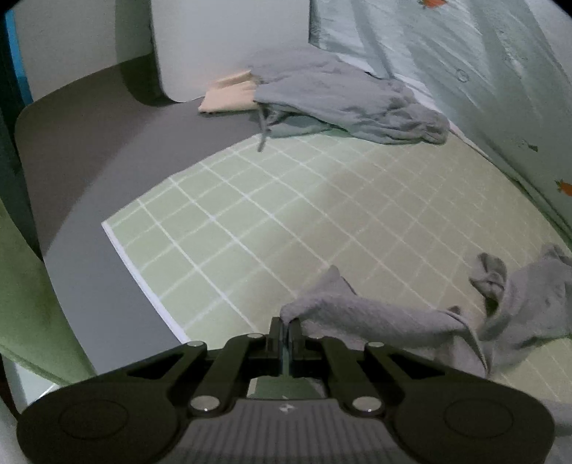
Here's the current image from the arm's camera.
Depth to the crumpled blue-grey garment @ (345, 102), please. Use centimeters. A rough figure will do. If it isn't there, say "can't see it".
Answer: about 40 cm
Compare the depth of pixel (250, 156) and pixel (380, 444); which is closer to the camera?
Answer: pixel (380, 444)
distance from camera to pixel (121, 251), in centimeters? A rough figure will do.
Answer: about 24 cm
